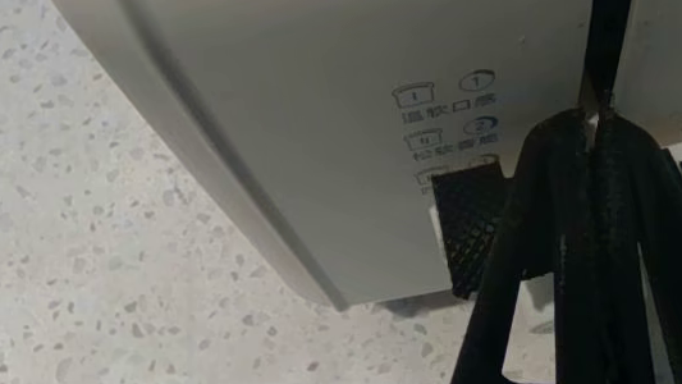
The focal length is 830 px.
* **spatial distance point [337, 126] to point [435, 4] (centimeters):** 2.7
* **point [30, 370]/point [435, 4] farther from lens:** point [30, 370]
* **point [374, 83] z-depth (centimeters):** 10.1
* **closer to camera (point [229, 305] vs point [536, 168]):** point [536, 168]
* **depth to point [337, 126] (centimeters):** 11.0
* **point [243, 311] to point [229, 305] dist (centimeters):** 0.5
